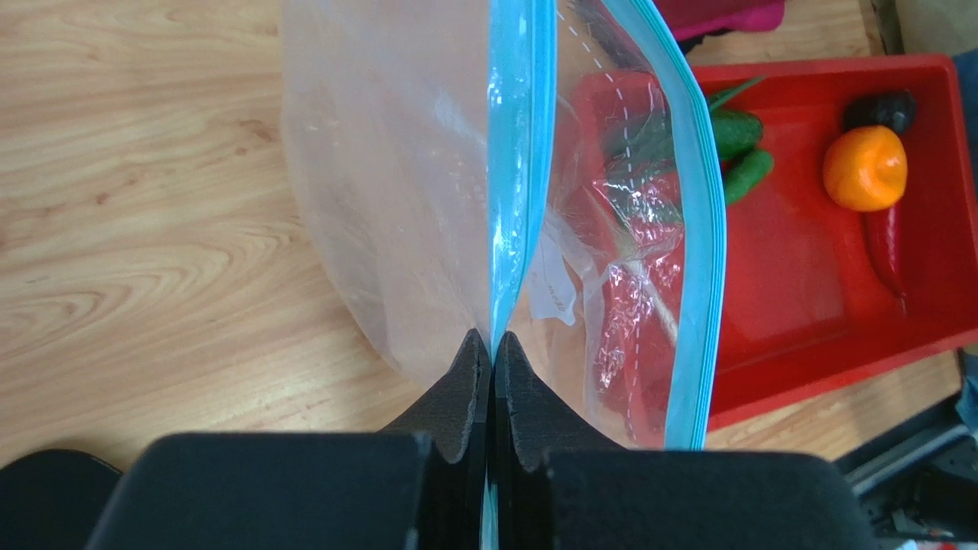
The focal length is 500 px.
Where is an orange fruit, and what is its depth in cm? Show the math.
Pixel: (864, 170)
Endpoints: (860, 128), (869, 211)
Apparent size = sqrt((869 - 860)**2 + (211 - 128)**2) = 83 px
Actual size ~ 8.4 cm
Depth = focal length * actual size / apparent size = 500 * 8.4 / 83 = 50.6 cm
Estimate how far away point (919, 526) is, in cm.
55.0
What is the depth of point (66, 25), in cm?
33.9
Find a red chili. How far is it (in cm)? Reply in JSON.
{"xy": [881, 228], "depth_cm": 53.8}
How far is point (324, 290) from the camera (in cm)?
38.5
